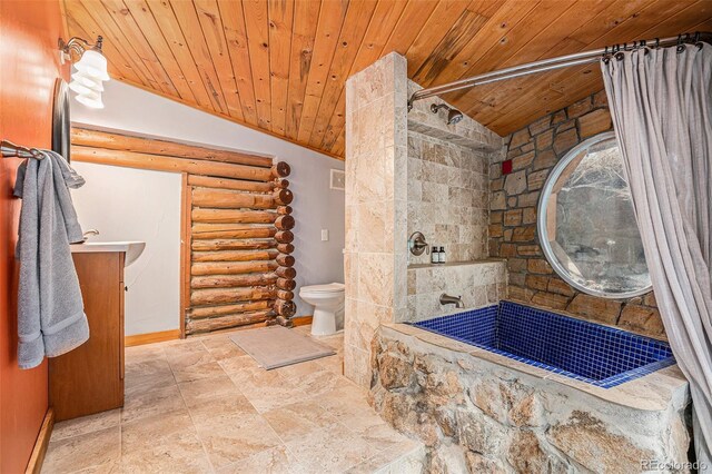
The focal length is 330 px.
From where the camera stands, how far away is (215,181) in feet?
12.1

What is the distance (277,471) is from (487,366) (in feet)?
3.58

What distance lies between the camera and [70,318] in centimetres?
138

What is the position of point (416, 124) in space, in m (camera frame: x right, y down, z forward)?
(0.44, -0.82, 2.38)

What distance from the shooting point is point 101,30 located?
92.4 inches

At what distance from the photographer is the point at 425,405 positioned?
1751 mm

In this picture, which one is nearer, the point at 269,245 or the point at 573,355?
the point at 573,355

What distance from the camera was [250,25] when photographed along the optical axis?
198 centimetres

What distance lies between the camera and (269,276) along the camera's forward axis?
13.0 feet

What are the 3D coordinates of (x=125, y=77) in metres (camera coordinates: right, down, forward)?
(-2.13, -1.47, 3.03)

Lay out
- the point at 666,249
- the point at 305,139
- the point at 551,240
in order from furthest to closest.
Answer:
the point at 305,139, the point at 551,240, the point at 666,249

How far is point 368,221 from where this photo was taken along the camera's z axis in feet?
7.58

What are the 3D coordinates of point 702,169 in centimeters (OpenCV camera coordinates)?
(141, -27, 134)

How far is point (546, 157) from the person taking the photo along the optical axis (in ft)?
8.89

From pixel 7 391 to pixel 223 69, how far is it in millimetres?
2300

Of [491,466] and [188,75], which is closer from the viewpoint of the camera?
[491,466]

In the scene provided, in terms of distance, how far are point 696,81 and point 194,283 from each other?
402cm

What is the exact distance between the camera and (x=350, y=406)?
2.11m

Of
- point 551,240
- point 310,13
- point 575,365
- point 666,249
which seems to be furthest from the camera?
point 551,240

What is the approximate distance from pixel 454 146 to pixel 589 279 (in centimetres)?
148

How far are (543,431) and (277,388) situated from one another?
1.69m

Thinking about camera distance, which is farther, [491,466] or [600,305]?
[600,305]

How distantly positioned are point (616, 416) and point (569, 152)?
2.05 metres
